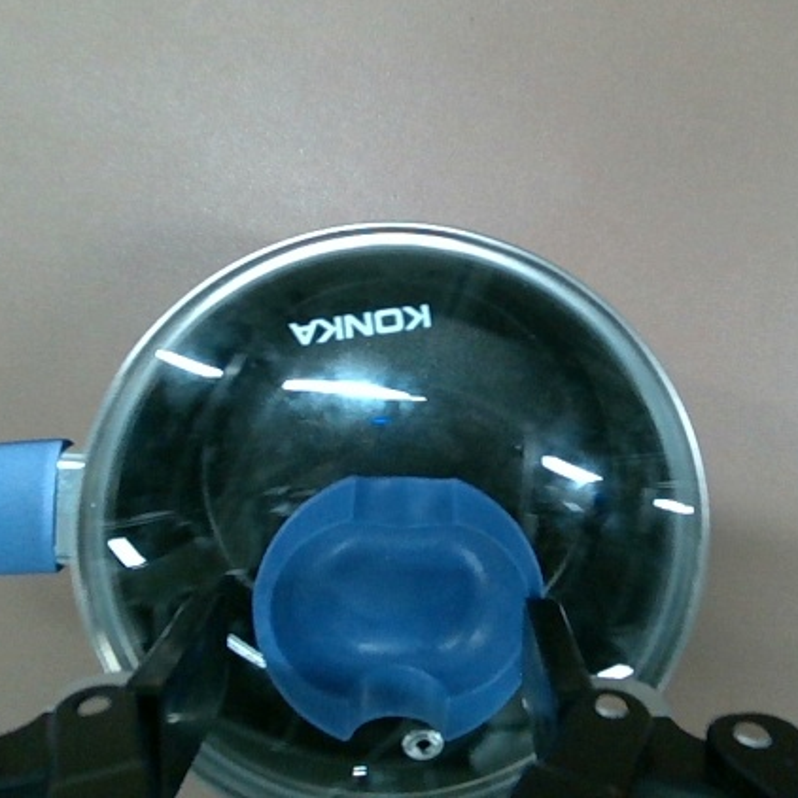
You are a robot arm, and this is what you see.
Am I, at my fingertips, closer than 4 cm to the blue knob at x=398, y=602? Yes
